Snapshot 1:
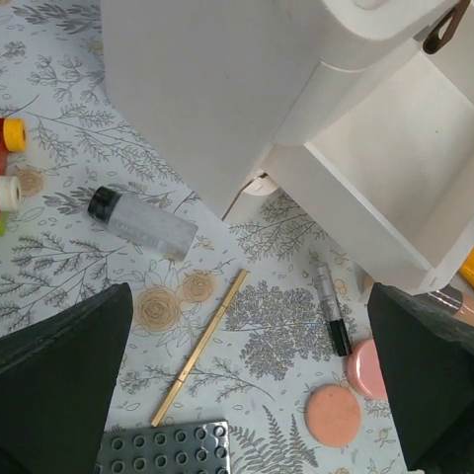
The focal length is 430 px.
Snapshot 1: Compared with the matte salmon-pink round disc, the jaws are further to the left in the image.
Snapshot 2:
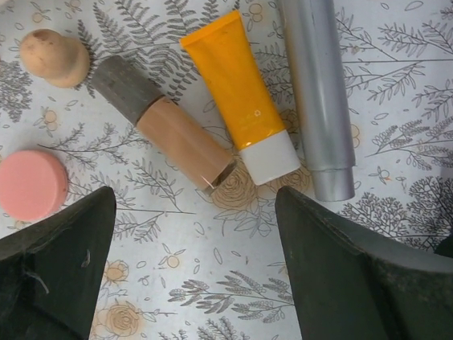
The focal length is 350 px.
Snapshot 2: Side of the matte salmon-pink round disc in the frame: left.
